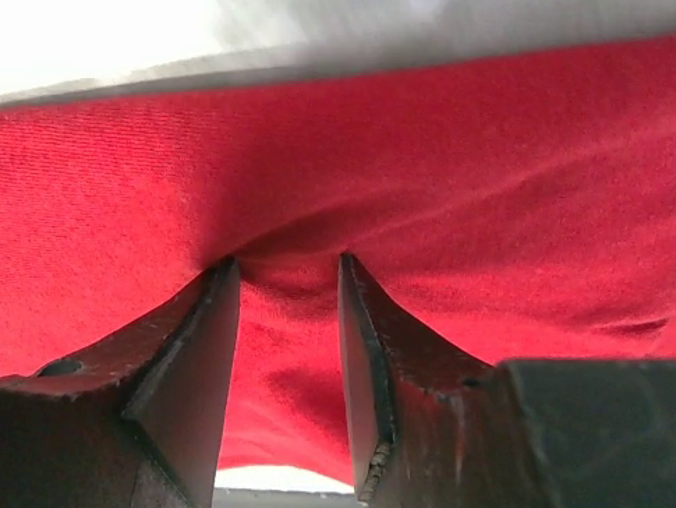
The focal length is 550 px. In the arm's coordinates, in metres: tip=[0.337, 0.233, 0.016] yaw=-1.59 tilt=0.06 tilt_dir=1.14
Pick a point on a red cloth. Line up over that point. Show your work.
Red cloth: pixel (541, 204)
Where the gripper would land: (287, 266)
Gap right in the picture ≈ 0.059 m
Gap up in the picture ≈ 0.029 m
Picture right, in the arm's axes = (cos(yaw), sin(yaw)) = (cos(-1.59), sin(-1.59)) = (-0.019, -1.000)
Picture up, in the arm's axes = (-sin(yaw), cos(yaw)) = (1.000, -0.019)
Move = gap right × picture right + gap up × picture up = 0.059 × (-0.019, -1.000) + 0.029 × (1.000, -0.019) = (0.028, -0.060) m
Target = tip + move = (0.337, 0.233) + (0.028, -0.060) = (0.365, 0.173) m
Distance to move = √(0.028² + (-0.060)²) = 0.066 m
Already lined up (within 0.02 m)? 0.066 ≥ 0.02, so no
